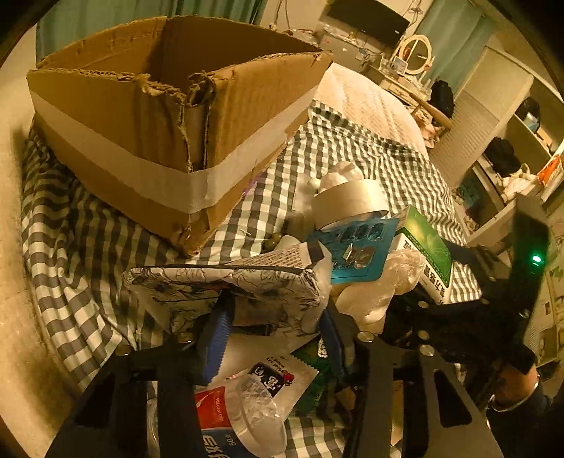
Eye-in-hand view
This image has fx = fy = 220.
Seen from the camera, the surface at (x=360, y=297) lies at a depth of 4 inches.
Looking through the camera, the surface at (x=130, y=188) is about 4 inches away.
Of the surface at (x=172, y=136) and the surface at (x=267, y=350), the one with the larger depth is the surface at (x=267, y=350).
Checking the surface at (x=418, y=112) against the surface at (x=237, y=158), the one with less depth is the surface at (x=237, y=158).
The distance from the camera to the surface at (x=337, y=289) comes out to 4 inches.
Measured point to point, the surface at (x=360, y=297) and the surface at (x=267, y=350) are 3 inches apart.
